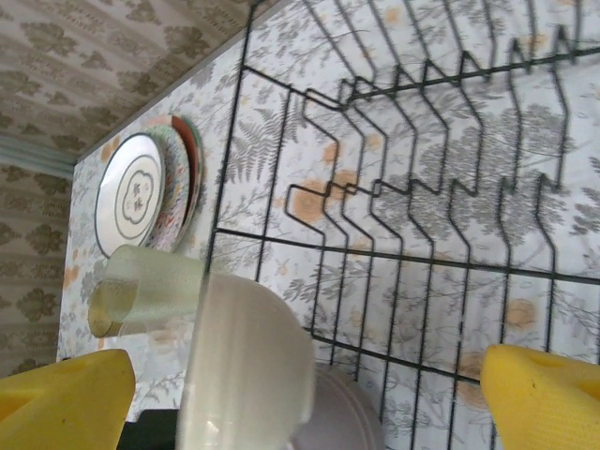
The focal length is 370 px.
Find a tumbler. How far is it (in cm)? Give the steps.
Pixel: (141, 286)
Edges: (143, 322), (156, 250)
Span in the image = √((156 - 143)² + (322 - 250)²) = 73 px
Actual span ≈ 7.5 cm
Depth = focal length × actual span / span in the image = 370 × 7.5 / 73 = 38.0 cm
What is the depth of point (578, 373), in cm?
7.3
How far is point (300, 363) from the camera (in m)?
0.192
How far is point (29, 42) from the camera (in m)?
0.542
